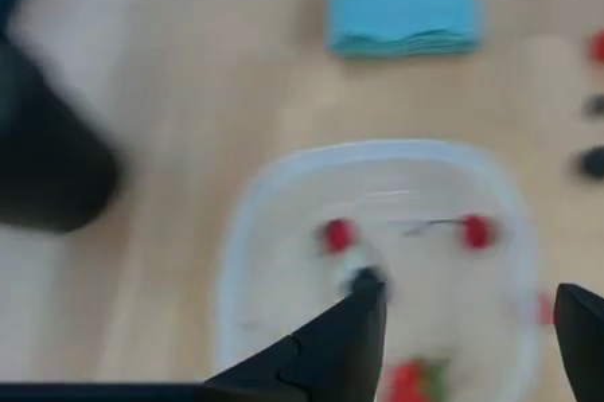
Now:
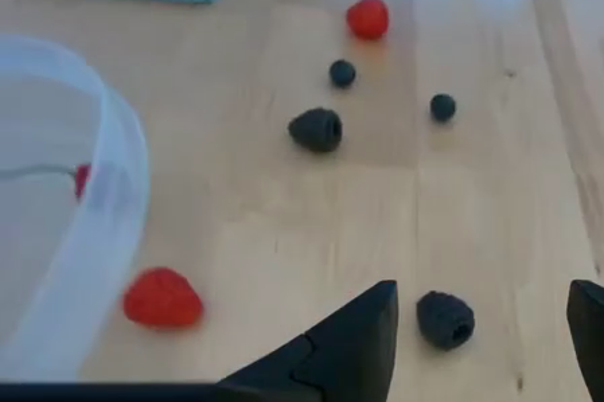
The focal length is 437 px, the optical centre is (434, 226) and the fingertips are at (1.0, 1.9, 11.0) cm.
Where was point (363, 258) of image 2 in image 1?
out of view
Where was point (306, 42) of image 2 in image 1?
[558, 76]
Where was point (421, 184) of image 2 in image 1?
out of view
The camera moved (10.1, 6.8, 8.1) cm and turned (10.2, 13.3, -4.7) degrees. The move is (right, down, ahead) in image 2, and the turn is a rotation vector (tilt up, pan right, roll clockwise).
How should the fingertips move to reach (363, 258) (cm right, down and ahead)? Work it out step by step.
In image 1: out of view, so can't triangulate
Depth by eye ≈ 20.2 cm
Right of the camera = (x - centre x) × depth / focal length = (363 - 434) × 20.2 / 437 = -3.3 cm
Down from the camera = (y - centre y) × depth / focal length = (258 - 226) × 20.2 / 437 = 1.5 cm
From the fingertips = (right, down, depth) - fingertips = (-3.3, 1.5, 20.2) - (1.0, 1.9, 11.0) = (-4.3, -0.4, 9.2) cm
If I closed now, would that point be between the fingertips? no
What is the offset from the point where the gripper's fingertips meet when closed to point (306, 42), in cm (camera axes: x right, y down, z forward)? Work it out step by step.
In image 1: (558, 76)
Lens distortion: small
With the camera's turn undone = (558, 76) rotated by (-10.2, -13.3, 4.7) degrees = (458, 169)
Parallax in x = 458 - 306 = 152 px
Pixels from centre = 458 - 434 = 24 px
Depth = (focal length × move right - pixels from centre × move ahead) / parallax = (437 × 10.1 - 24 × 8.1) / 152 = (4413.7 - 194.4) / 152 = 4219.3 / 152 = 27.8 cm
Right of the camera = (x - centre x) × depth / focal length = (306 - 434) × 27.8 / 437 = -8.1 cm
Down from the camera = (y - centre y) × depth / focal length = (42 - 226) × 27.8 / 437 = -11.7 cm
From the fingertips = (right, down, depth) - fingertips = (-8.1, -11.7, 27.8) - (1.0, 1.9, 11.0) = (-9.1, -13.6, 16.8) cm
If I closed now, would that point be between the fingertips? no
